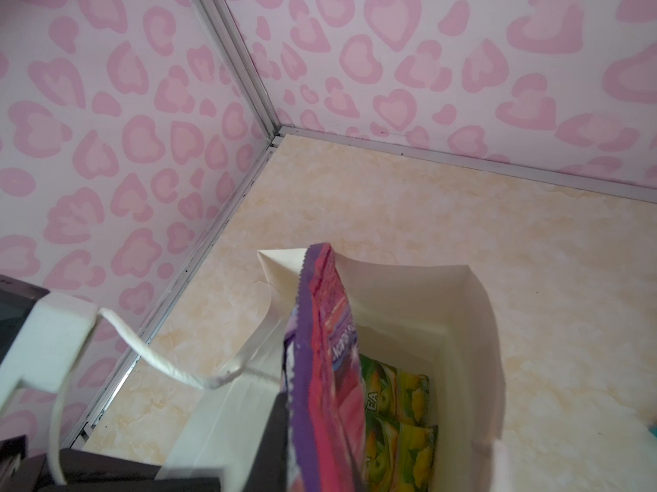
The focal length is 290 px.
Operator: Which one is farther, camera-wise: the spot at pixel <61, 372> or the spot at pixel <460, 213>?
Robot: the spot at pixel <460, 213>
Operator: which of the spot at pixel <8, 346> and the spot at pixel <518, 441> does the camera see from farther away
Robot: the spot at pixel <518, 441>
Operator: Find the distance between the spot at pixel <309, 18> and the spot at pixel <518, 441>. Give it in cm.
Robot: ~55.8 cm
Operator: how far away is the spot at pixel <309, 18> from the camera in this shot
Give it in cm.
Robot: ~42.5 cm
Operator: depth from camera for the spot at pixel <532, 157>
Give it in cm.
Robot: ~44.8 cm
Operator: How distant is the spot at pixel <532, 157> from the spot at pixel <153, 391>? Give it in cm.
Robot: ~65.9 cm
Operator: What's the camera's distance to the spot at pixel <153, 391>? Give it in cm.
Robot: ~43.0 cm
